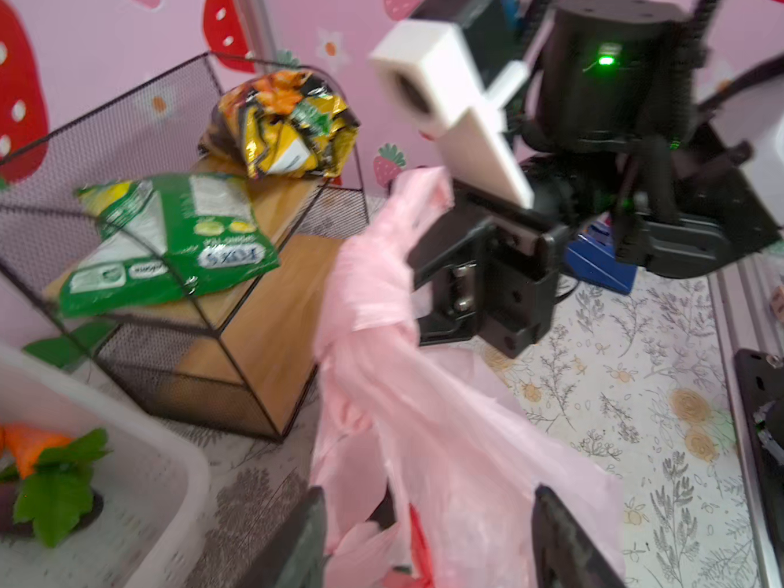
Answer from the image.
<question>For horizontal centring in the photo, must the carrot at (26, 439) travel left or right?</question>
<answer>Right</answer>
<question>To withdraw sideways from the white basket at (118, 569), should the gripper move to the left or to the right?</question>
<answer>Right</answer>
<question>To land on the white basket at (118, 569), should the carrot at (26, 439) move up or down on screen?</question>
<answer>Down</answer>
